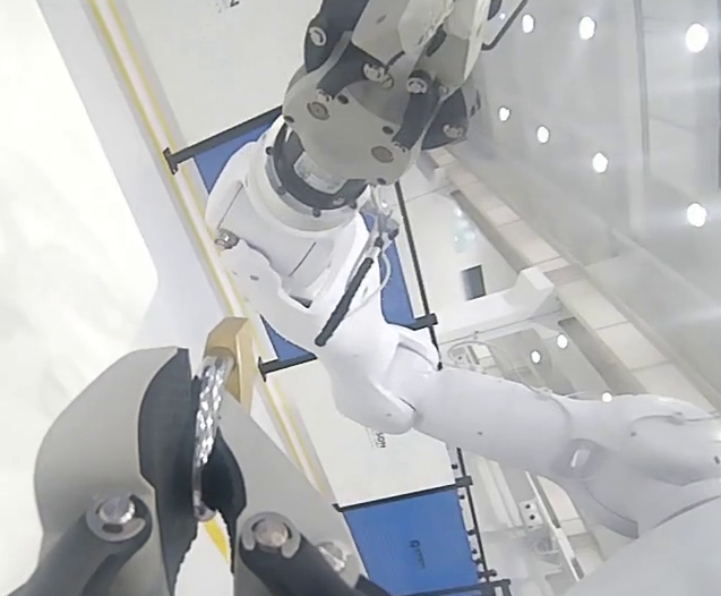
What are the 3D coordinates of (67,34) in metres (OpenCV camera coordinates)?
(-1.305, -1.218, 2.413)

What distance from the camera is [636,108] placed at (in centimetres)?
606.3

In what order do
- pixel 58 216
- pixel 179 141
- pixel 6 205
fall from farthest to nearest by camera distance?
pixel 179 141, pixel 58 216, pixel 6 205

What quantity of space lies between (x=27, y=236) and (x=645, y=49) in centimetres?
631.3

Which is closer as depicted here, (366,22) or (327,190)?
(366,22)

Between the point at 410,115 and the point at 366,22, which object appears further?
the point at 410,115

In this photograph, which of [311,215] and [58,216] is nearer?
[311,215]

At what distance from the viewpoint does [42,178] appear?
1.585ft

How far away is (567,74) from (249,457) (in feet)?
24.14

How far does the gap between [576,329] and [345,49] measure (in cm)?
715.4

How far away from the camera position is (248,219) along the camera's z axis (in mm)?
400

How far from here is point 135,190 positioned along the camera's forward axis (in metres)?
2.62

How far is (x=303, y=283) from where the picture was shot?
424 mm

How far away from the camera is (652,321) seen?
6567 millimetres

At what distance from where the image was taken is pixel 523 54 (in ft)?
23.08

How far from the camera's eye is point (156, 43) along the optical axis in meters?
2.97

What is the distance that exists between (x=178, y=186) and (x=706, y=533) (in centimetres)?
324.6

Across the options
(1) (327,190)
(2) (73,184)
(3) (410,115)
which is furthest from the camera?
(2) (73,184)

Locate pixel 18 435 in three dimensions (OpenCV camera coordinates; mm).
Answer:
(-237, 92, 331)

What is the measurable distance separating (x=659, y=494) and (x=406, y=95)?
473 mm

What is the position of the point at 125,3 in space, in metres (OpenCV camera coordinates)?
(-1.215, -1.555, 2.885)

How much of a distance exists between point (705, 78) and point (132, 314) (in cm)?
581.7

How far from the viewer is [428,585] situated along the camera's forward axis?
449.7 centimetres
